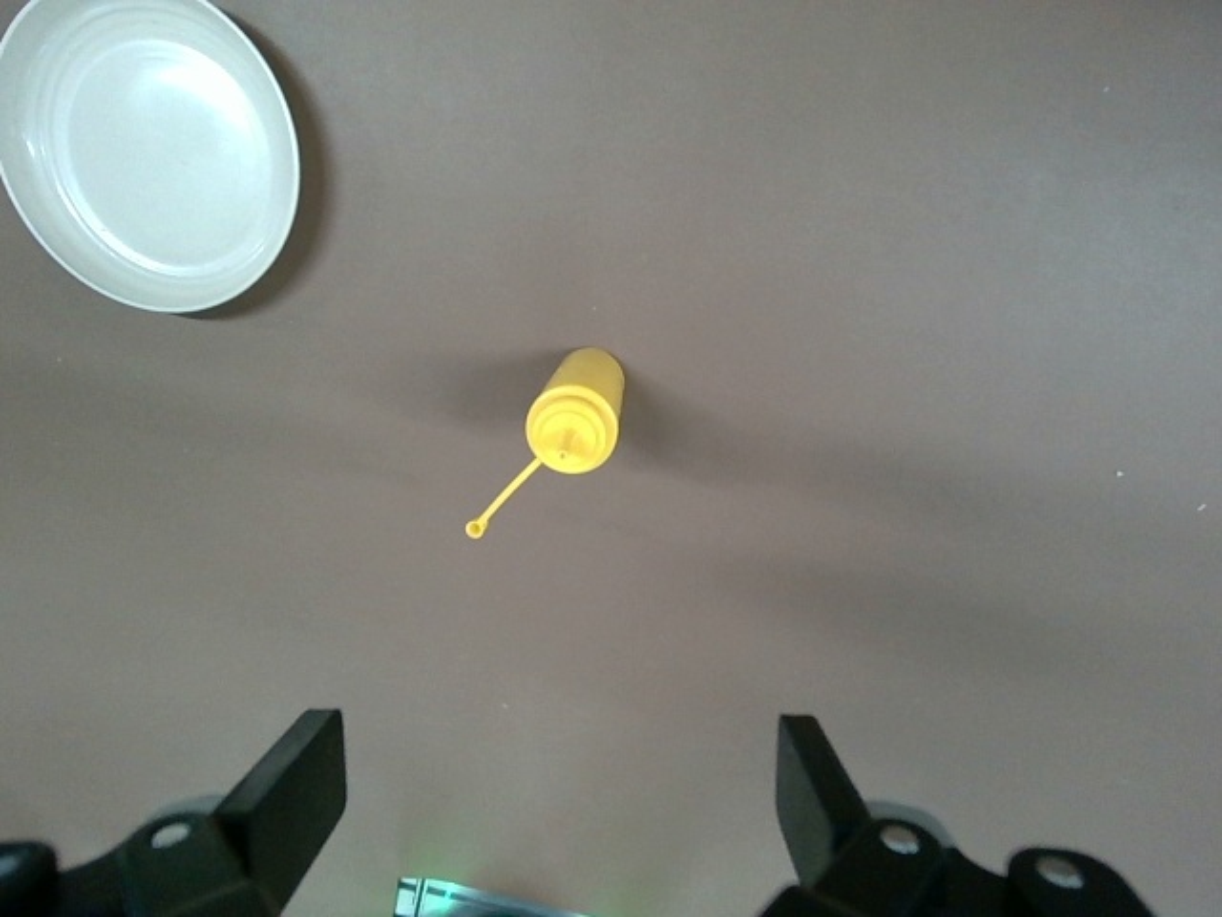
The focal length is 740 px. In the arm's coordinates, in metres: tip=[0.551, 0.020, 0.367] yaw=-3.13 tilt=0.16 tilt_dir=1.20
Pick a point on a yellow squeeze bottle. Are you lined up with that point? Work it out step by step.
Yellow squeeze bottle: at (575, 411)
Spot straight below the gripper: (626, 409)
Offset right in the picture ~ -0.020 m
Offset up in the picture ~ 0.029 m
Picture right, in the arm's axes = (cos(yaw), sin(yaw)) = (cos(-3.13), sin(-3.13)) = (-1.000, -0.012)
Picture up, in the arm's axes = (-sin(yaw), cos(yaw)) = (0.012, -1.000)
Move = offset right * picture right + offset up * picture up = -0.020 * (-1.000, -0.012) + 0.029 * (0.012, -1.000) = (0.020, -0.029) m
Goal = tip + move = (0.551, 0.020) + (0.020, -0.029) = (0.571, -0.009) m
Distance to move = sqrt(0.020**2 + (-0.029)**2) = 0.035 m
Lined up (within 0.02 m)? 0.035 >= 0.02, so no
